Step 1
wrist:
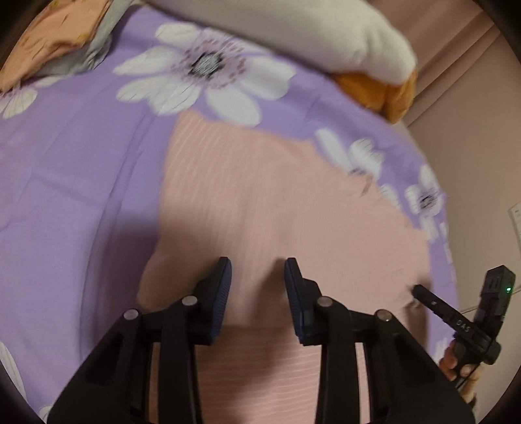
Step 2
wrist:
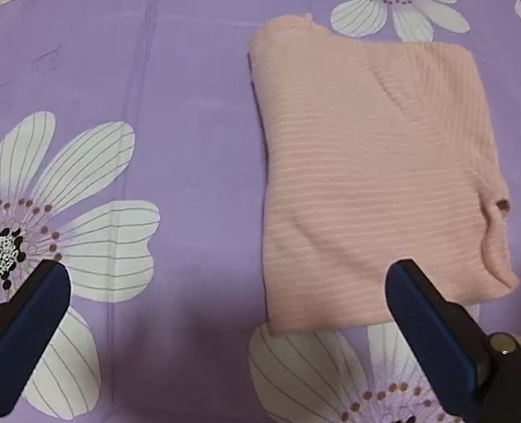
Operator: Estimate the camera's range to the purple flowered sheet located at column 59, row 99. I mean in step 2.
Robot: 29.3 centimetres.
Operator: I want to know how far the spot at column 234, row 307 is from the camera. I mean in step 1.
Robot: 11.2 centimetres.
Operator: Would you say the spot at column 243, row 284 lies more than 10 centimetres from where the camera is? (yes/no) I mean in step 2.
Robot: Yes.
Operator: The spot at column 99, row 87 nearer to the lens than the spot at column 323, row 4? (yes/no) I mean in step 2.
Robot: Yes.
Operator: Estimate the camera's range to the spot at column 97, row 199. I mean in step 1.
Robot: 9.9 centimetres.
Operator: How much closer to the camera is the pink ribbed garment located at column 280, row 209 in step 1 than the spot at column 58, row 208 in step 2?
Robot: 8.5 centimetres.
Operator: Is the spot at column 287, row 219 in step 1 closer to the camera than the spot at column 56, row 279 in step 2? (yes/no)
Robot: No.
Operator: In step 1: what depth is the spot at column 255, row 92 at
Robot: 23.5 centimetres.
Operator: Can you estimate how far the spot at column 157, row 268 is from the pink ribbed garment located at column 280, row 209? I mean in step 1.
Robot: 10.6 centimetres.
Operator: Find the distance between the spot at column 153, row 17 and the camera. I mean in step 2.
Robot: 34.8 centimetres.
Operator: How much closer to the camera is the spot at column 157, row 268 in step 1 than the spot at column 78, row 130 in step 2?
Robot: 17.8 centimetres.
